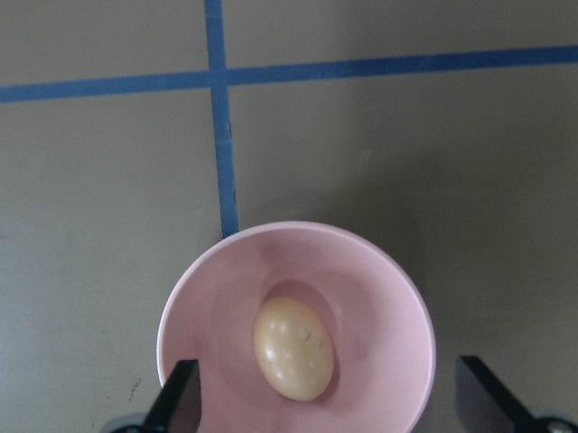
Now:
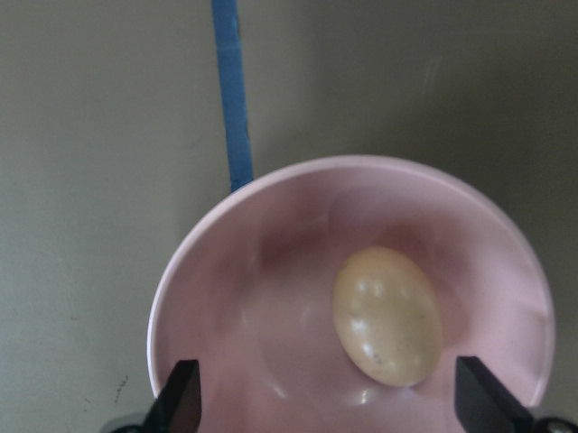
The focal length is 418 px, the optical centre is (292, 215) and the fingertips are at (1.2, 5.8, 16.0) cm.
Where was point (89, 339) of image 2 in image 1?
[114, 348]
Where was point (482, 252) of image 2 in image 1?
[376, 294]
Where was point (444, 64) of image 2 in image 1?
[374, 155]
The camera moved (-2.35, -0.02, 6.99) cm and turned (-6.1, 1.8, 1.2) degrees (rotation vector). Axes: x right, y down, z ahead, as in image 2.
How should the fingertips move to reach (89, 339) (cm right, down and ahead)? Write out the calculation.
In image 1: (114, 348)
Lens distortion: small
With the camera's turn undone = (114, 348) rotated by (6.1, -1.8, -1.2) degrees = (106, 306)
Shift in y = 306 - 339 = -33 px
Pixels from centre = 306 - 215 = 91 px
Depth = (focal length * move down - pixels from centre * move ahead) / shift = (418 * (-0.02) - 91 * 6.99) / (-33) = (-8.36 - 636.09) / (-33) = -644.45 / (-33) = 19.5 cm
Right of the camera = (x - centre x) * depth / focal length = (89 - 292) * 19.5 / 418 = -9.5 cm
Down from the camera = (y - centre y) * depth / focal length = (339 - 215) * 19.5 / 418 = 5.8 cm
From the fingertips = (right, down, depth) - fingertips = (-9.5, 5.8, 19.5) - (1.2, 5.8, 16.0) = (-10.7, 0.0, 3.5) cm
Would closing now pinch that exact spot? no
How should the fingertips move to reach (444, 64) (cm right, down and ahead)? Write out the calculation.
In image 1: (374, 155)
Lens distortion: small
With the camera's turn undone = (374, 155) rotated by (6.1, -1.8, -1.2) degrees = (360, 108)
Shift in x = 360 - 444 = -84 px
Pixels from centre = 360 - 292 = 68 px
Depth = (focal length * move right - pixels from centre * move ahead) / shift = (418 * (-2.35) - 68 * 6.99) / (-84) = (-982.3 - 475.32) / (-84) = -1457.62 / (-84) = 17.4 cm
Right of the camera = (x - centre x) * depth / focal length = (444 - 292) * 17.4 / 418 = 6.3 cm
Down from the camera = (y - centre y) * depth / focal length = (64 - 215) * 17.4 / 418 = -6.3 cm
From the fingertips = (right, down, depth) - fingertips = (6.3, -6.3, 17.4) - (1.2, 5.8, 16.0) = (5.1, -12.1, 1.4) cm
Would closing now pinch that exact spot? no
